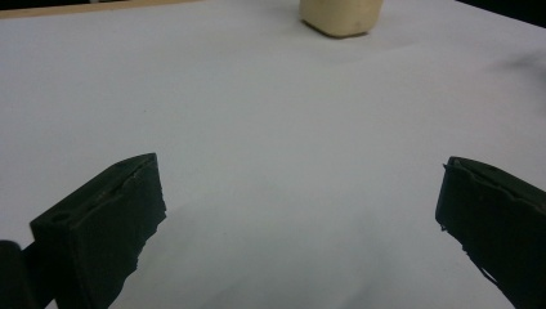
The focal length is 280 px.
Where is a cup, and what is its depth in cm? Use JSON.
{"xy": [341, 16], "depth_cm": 31.9}
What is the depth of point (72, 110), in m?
0.193
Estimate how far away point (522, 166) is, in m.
0.203
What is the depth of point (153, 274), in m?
0.121
